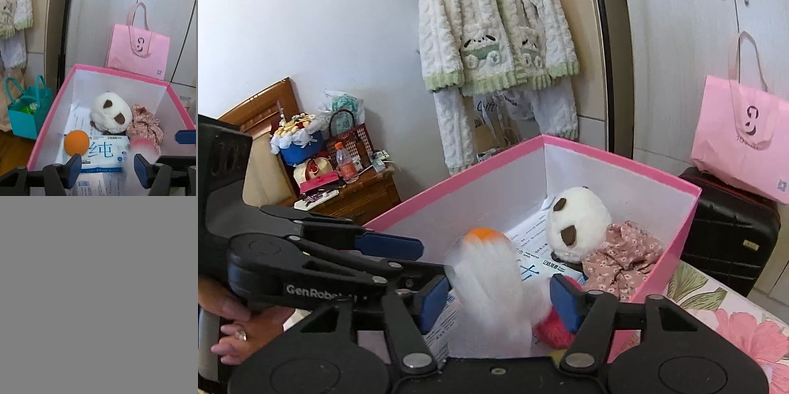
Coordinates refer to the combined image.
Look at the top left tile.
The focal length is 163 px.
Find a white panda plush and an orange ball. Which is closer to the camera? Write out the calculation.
White panda plush: at (111, 113), depth ≈ 29.0 cm
Orange ball: at (76, 143), depth ≈ 23.6 cm
Comparison: 23.6 < 29.0
Closer to the camera: orange ball
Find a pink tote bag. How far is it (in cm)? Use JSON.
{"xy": [138, 50], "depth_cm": 78.1}
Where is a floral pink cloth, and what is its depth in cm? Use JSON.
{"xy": [144, 124], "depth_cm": 30.9}
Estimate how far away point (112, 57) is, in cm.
78.0
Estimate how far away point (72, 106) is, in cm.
35.8
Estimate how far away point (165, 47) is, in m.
0.776
